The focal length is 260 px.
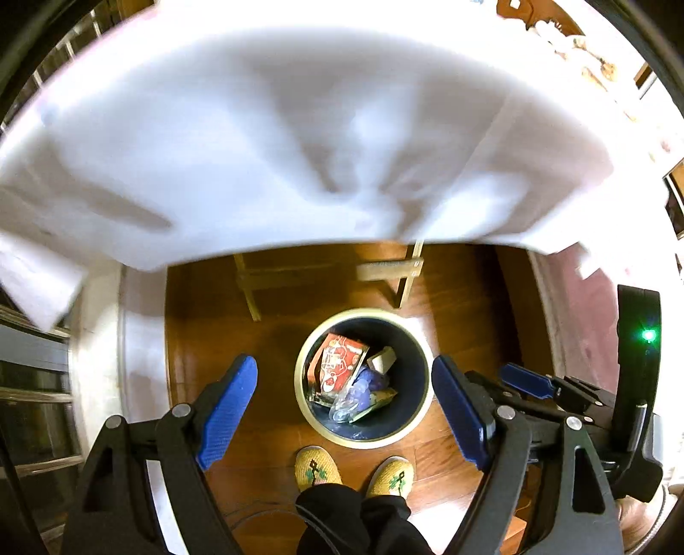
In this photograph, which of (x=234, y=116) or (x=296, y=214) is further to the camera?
(x=296, y=214)

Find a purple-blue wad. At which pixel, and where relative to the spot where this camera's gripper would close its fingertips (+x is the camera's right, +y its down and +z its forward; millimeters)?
(369,379), offset (60, 155, 398)

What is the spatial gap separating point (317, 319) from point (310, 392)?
24.3 cm

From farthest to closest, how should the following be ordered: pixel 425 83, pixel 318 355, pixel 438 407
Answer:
pixel 438 407, pixel 318 355, pixel 425 83

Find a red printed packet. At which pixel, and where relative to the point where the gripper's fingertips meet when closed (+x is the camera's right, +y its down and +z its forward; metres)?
(337, 363), offset (-0.006, 0.108, 0.362)

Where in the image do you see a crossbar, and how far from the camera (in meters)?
(285, 277), 0.544 meters

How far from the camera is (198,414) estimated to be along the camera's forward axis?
2.80 inches

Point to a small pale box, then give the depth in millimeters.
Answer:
[382,358], 518 millimeters

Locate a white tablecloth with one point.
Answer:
(299,127)

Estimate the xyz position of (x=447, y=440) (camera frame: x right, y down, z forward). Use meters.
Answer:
(0.301, 0.430, 0.614)

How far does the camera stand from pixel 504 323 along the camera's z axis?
28.92 inches

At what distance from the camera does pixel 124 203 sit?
0.301ft

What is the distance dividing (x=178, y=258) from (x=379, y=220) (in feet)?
0.452

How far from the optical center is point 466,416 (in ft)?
0.244

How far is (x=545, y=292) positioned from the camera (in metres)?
0.454

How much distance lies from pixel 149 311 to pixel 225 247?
0.480m

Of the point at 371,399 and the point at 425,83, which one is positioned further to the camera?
the point at 371,399

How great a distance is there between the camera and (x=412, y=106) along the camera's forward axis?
0.241ft

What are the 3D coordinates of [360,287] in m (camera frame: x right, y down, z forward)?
(0.052, -0.003, 0.714)

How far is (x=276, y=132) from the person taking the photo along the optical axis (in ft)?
0.263

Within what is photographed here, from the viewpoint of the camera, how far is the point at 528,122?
7.3 cm

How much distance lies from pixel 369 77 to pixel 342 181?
0.173 ft
